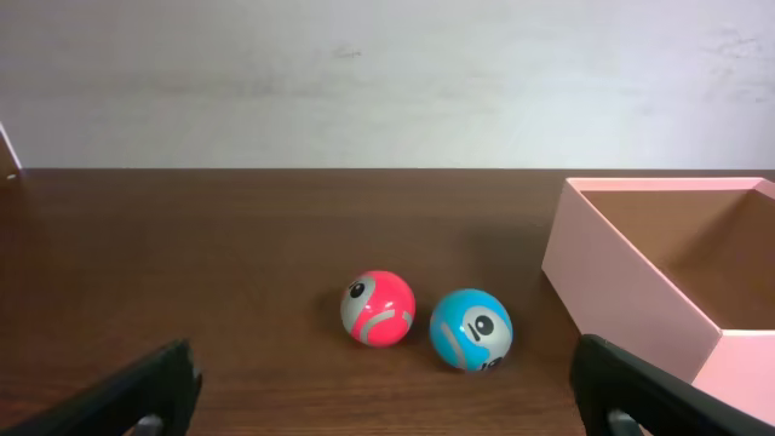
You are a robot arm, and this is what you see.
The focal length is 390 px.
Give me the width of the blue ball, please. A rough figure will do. 6 cm
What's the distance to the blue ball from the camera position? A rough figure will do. 27 cm
